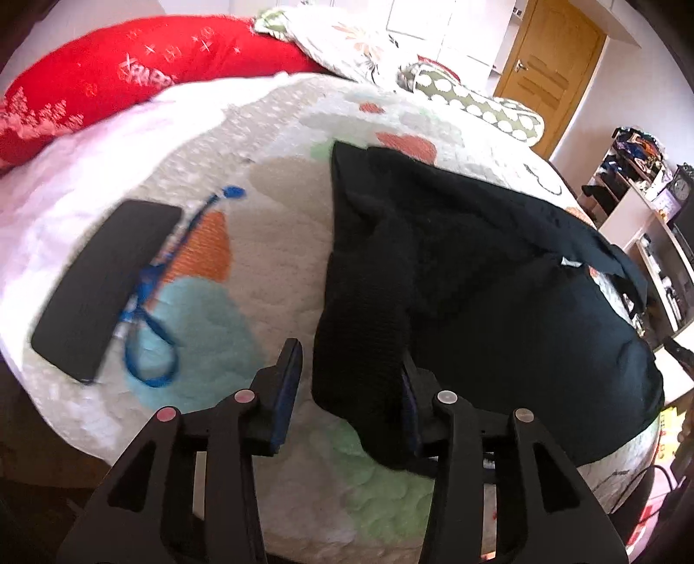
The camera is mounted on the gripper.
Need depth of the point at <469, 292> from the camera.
17.4 centimetres

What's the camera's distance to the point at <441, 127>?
40.8 centimetres

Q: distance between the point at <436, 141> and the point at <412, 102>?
21.3 centimetres

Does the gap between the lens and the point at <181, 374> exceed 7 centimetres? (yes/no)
Yes

